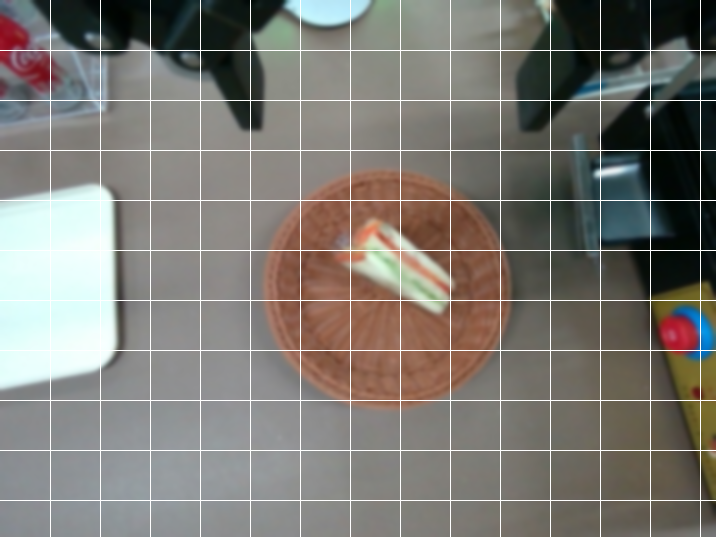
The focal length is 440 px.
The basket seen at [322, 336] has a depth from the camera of 54.1 cm.
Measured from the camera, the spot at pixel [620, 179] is 52.3 cm away.
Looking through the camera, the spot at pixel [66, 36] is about 9.6 cm away.
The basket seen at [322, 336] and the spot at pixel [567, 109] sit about 49.2 cm from each other.
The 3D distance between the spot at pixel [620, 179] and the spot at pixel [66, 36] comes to 57.8 cm.
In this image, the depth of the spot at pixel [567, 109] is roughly 64.5 cm.
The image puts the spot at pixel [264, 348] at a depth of 55.4 cm.
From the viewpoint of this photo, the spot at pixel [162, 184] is 62.7 cm away.
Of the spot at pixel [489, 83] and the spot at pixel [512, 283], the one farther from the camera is the spot at pixel [489, 83].
